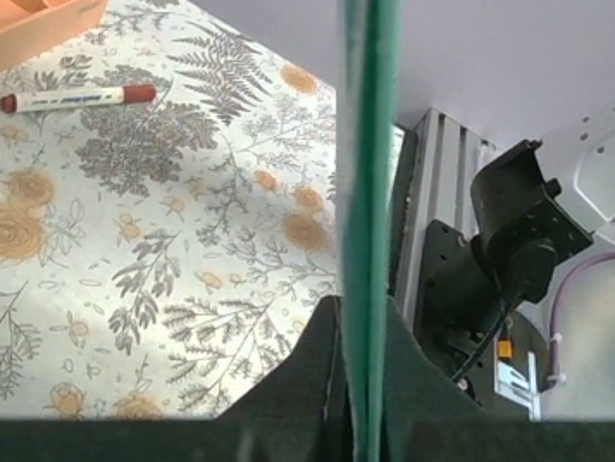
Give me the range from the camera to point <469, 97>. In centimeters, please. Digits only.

83.7

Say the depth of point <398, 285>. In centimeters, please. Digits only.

60.6

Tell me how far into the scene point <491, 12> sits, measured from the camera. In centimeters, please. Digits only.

77.3

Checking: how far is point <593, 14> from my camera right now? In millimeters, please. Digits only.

753

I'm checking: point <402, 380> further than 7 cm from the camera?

Yep

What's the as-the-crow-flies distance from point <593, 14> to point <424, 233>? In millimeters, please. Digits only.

318

